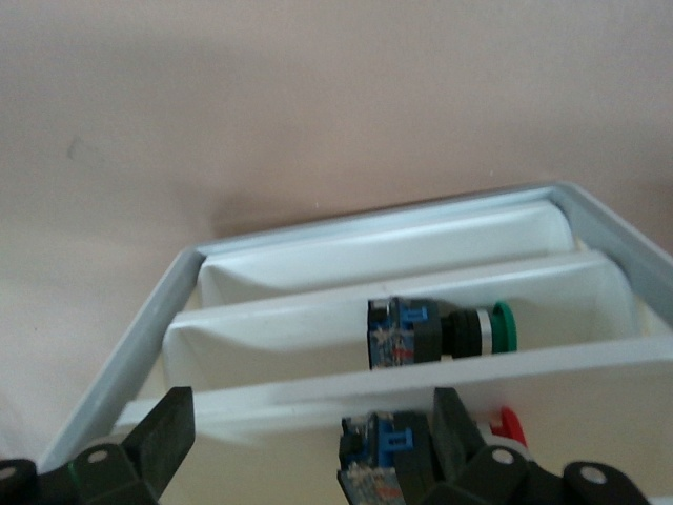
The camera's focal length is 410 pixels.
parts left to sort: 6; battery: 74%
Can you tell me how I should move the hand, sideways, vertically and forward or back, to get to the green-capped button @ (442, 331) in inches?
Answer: 2.5 to the right, then 0.7 up, then 2.0 forward
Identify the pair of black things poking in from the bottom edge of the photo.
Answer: The gripper's fingers.
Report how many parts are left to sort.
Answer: 6 parts
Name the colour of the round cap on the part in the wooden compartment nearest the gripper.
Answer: Red, but the compartment is white plastic.
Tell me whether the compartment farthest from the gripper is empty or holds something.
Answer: The farthest compartment looks empty.
